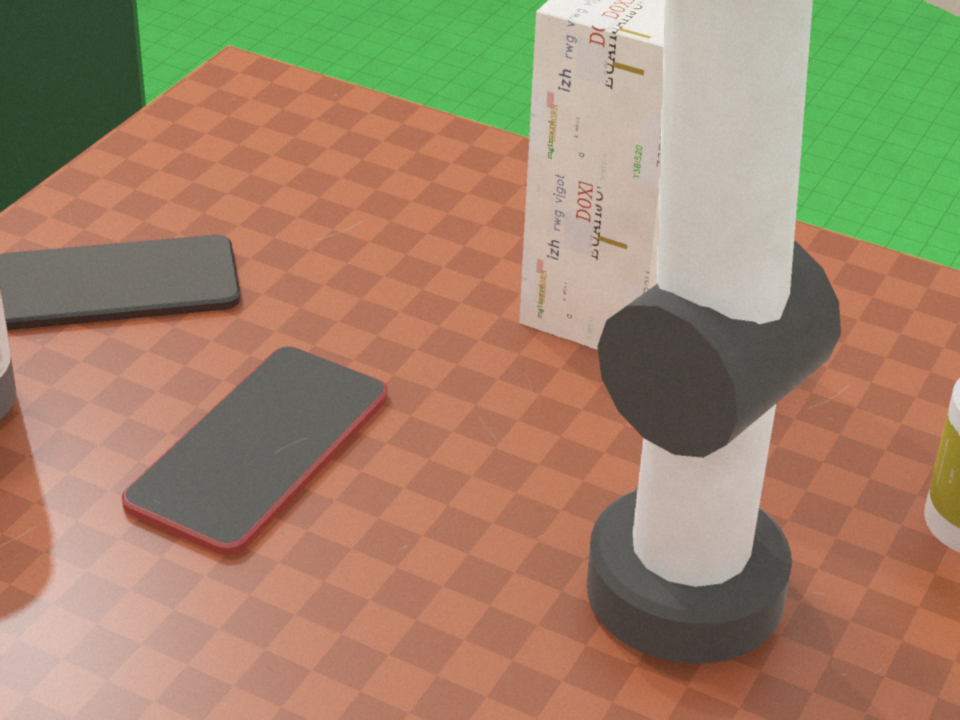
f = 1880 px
### So how far away from us is the phone at (255, 450) in this picture? Give it in mm. No need to be exact. Say it as you would aloud.
nine hundred eighty-nine millimetres

### Next, the distance between the box at (592, 164) and point (586, 407). Give it in mm. No need to be exact. Say it as you would aloud.
one hundred thirty-four millimetres

### Depth reading at point (523, 156)? Give it in mm. No need to be exact. Say it as you would aloud.
one thousand two hundred thirty-nine millimetres

### depth from camera for point (520, 182)
Give it in mm. No need to be exact. Say it as you would aloud.
one thousand two hundred fifteen millimetres

### How far is the box at (592, 164) from where the picture was taken? Give it in mm. No need to be exact. Say it as you would aloud.
one thousand seven millimetres

### Depth reading at point (712, 401)? Give it in mm. No need to be exact. Say it as you would aloud.
seven hundred ninety-one millimetres

### distance from point (520, 182) to the phone at (255, 450)? Give it in mm. No need to be exact. Say it as you would aloud.
three hundred thirteen millimetres

